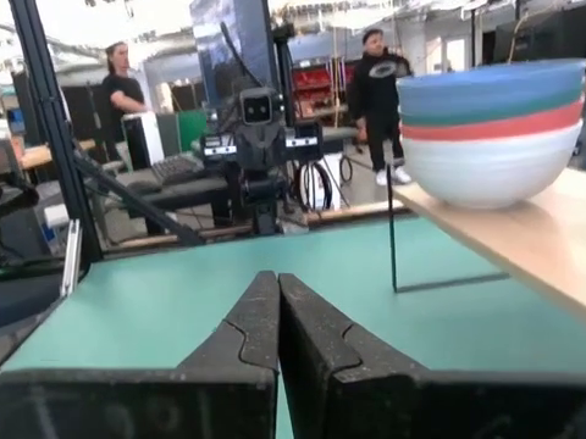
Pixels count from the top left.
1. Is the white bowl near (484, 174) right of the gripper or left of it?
right
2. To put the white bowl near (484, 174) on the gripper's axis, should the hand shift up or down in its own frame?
down
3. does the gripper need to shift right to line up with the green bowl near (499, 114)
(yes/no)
yes
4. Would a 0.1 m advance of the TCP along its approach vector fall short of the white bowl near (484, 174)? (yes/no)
yes
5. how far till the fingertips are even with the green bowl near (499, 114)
approx. 0.232 m
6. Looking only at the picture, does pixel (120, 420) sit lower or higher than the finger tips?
lower
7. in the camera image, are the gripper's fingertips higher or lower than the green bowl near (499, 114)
lower
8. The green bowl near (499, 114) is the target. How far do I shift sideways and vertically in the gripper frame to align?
right: 0.202 m; up: 0.026 m
